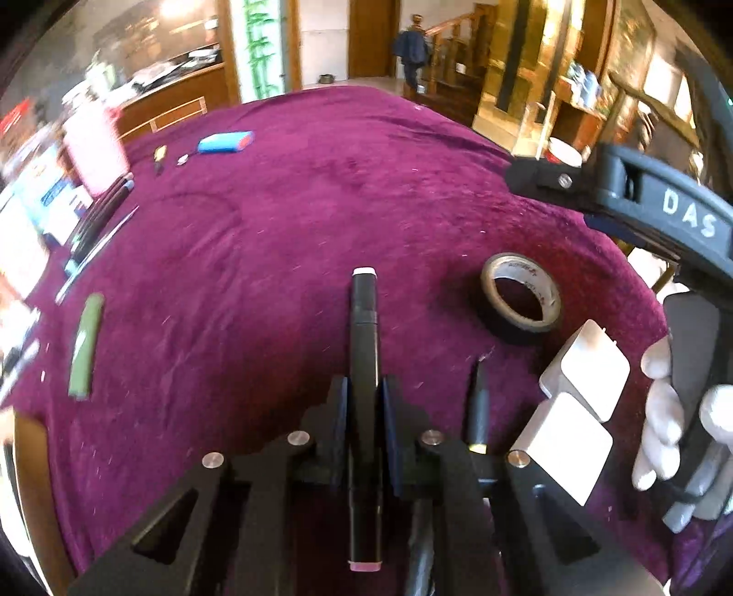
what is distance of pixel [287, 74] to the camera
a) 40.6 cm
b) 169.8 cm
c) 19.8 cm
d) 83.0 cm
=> d) 83.0 cm
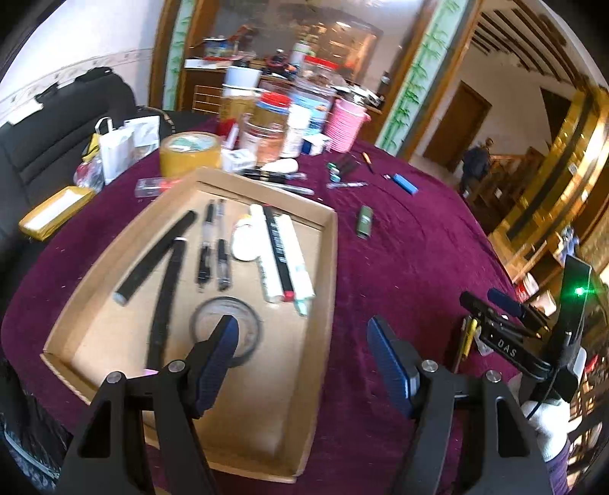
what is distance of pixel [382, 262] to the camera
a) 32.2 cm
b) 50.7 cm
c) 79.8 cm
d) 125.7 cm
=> a) 32.2 cm
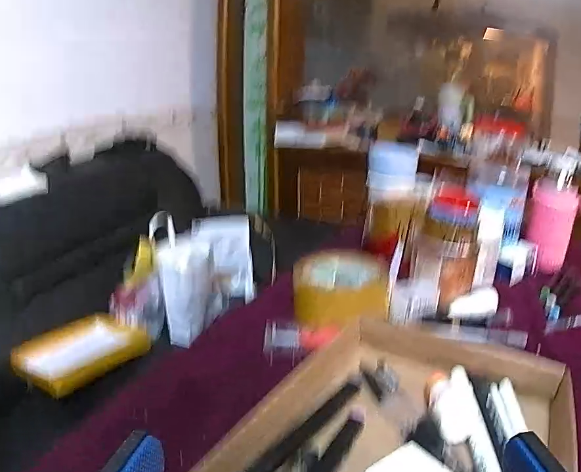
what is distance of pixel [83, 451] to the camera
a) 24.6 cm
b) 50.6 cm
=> a) 24.6 cm
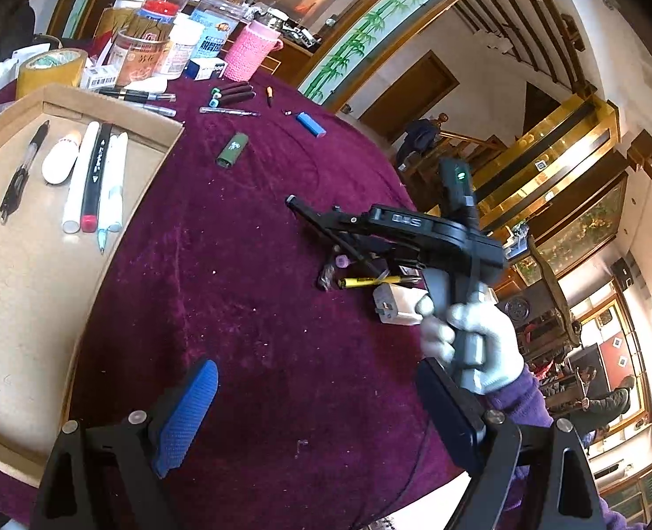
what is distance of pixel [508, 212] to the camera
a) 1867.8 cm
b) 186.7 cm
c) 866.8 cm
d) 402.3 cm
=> b) 186.7 cm
